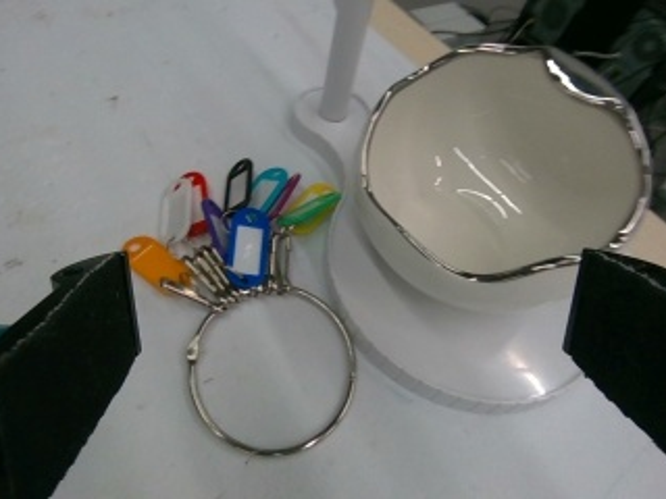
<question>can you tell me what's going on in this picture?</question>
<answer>a white bowl with a silver rim sits on a round white base on a pale table, next to a metal ring holding colorful key tags, with dark gripper fingers on both sides.</answer>
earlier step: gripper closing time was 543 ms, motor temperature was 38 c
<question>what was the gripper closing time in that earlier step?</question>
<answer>the gripper closing time was 543 ms.</answer>
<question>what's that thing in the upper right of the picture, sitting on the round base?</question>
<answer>it's a white bowl with a wavy silver rim.</answer>
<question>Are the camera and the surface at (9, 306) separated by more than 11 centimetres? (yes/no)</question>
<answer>Yes.</answer>
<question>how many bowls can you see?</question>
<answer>there's one bowl.</answer>
